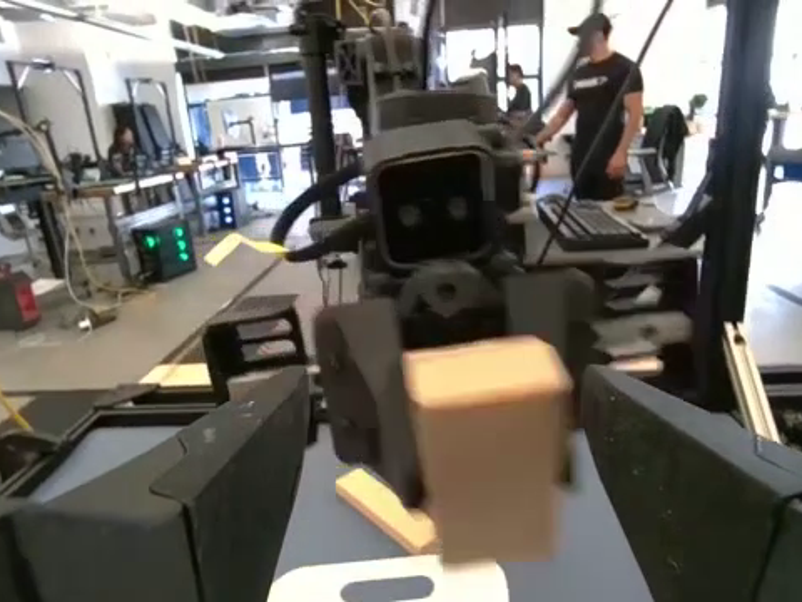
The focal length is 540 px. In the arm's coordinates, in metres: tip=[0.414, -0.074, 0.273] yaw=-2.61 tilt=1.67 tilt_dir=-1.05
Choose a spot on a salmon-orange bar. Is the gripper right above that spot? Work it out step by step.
Salmon-orange bar: pixel (487, 385)
Where the gripper would land: (443, 400)
Gap right in the image ≈ 0.009 m
Gap up in the image ≈ -0.003 m
Image right, in the arm's axes = (cos(yaw), sin(yaw)) = (cos(-2.61), sin(-2.61)) = (-0.862, -0.507)
Image up, in the arm's axes = (-sin(yaw), cos(yaw)) = (0.507, -0.862)
Move = gap right × image right + gap up × image up = 0.009 × (-0.862, -0.507) + (-0.003) × (0.507, -0.862) = (-0.009, -0.002) m
Target = tip + move = (0.414, -0.074) + (-0.009, -0.002) = (0.405, -0.076) m
Distance to move = √((-0.009)² + (-0.002)²) = 0.009 m
Lined up (within 0.02 m)? 0.009 < 0.02, so yes
